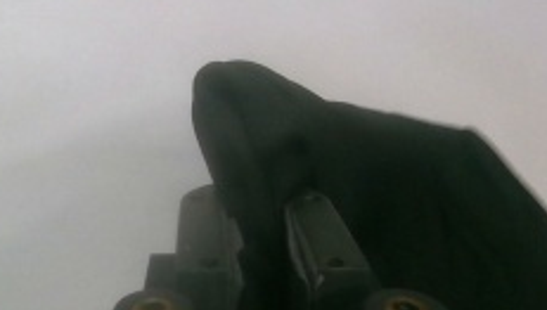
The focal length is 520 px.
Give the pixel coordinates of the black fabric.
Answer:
[408,197]

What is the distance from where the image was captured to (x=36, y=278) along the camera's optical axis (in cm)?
13.2

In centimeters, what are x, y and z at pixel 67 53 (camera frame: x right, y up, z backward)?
(-8.0, 4.0, -19.4)

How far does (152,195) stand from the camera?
0.165 metres

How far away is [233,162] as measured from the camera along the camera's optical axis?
99mm

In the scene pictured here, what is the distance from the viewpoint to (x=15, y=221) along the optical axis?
0.141 metres

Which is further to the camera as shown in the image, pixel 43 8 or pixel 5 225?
pixel 43 8

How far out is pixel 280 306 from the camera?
8.5 centimetres

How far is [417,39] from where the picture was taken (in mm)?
304

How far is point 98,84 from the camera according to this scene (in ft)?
0.623

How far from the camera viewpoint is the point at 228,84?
12.2 cm

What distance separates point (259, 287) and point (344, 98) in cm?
16.5

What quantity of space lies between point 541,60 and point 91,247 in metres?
0.300

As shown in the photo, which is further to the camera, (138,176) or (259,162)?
(138,176)

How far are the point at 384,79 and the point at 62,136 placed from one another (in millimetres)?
160

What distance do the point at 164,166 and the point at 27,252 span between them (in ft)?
0.183

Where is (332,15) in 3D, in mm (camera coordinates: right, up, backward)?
(30, 74, -288)

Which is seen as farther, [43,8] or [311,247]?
[43,8]
